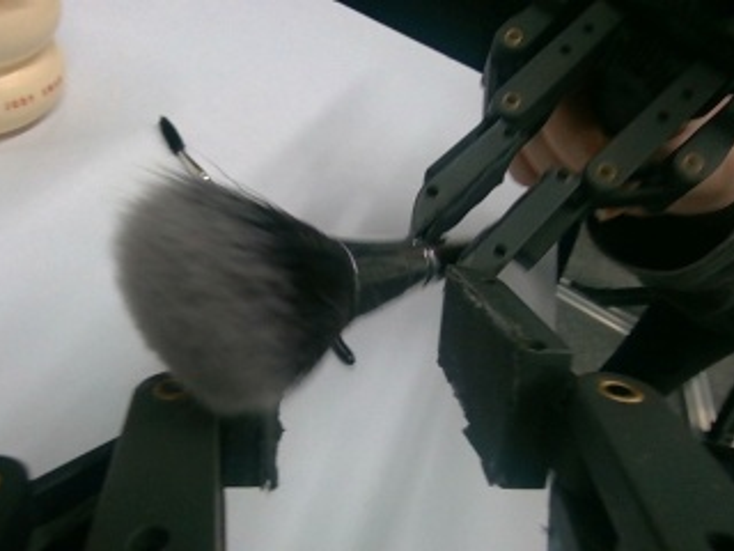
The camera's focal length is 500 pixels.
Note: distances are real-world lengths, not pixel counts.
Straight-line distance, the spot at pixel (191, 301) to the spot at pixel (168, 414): 1.6 cm.
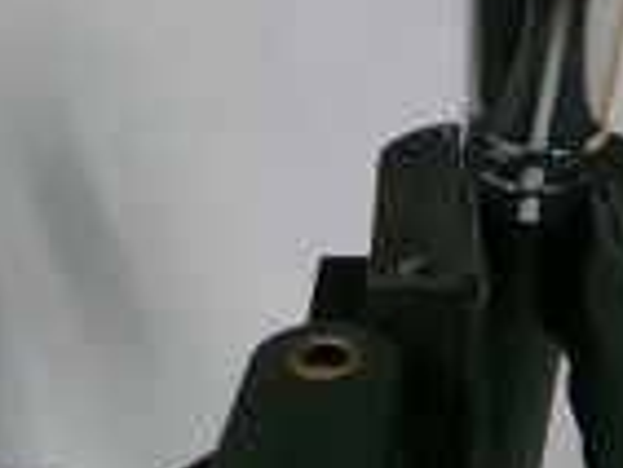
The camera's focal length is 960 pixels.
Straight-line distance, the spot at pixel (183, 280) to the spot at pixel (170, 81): 9.2 cm.
